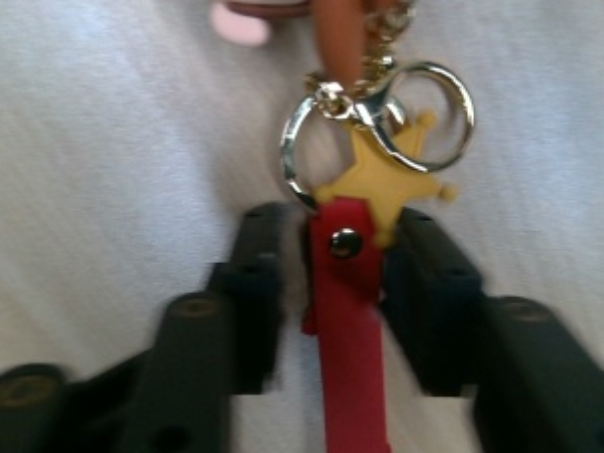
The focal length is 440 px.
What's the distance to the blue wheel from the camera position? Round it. can't see any blue wheel
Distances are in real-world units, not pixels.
What's the straight distance from the spot at (x=344, y=365) over to the spot at (x=81, y=123)? A rough figure will do. 81 mm
